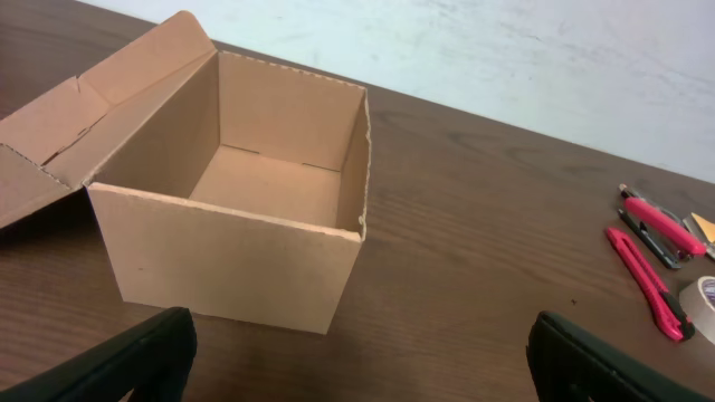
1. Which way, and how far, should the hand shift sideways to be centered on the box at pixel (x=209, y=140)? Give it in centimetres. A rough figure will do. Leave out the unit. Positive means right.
-14
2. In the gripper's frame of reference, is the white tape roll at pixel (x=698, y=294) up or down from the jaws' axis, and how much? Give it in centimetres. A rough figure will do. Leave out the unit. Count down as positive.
17
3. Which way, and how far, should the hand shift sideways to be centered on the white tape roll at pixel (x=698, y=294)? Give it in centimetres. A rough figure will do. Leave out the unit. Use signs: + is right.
34
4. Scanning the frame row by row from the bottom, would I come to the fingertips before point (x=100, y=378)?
no
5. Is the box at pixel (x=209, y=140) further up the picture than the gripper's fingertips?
yes
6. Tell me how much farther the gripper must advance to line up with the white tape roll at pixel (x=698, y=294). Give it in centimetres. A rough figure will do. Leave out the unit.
22
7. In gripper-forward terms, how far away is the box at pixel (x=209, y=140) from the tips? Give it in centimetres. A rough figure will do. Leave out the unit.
26
